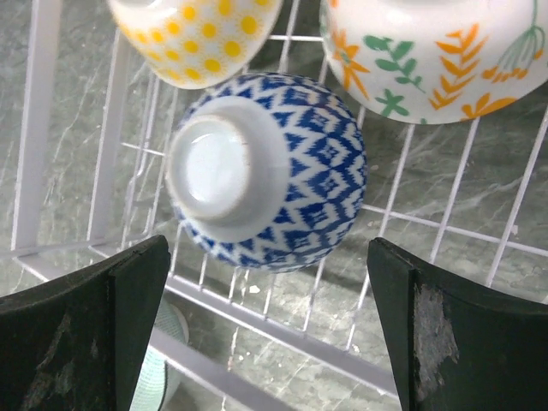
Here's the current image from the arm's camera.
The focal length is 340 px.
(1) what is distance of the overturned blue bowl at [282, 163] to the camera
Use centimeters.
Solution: 14.5 centimeters
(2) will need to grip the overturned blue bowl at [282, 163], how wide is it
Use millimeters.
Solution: 99 millimeters
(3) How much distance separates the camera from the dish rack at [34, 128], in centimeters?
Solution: 21.1 centimeters
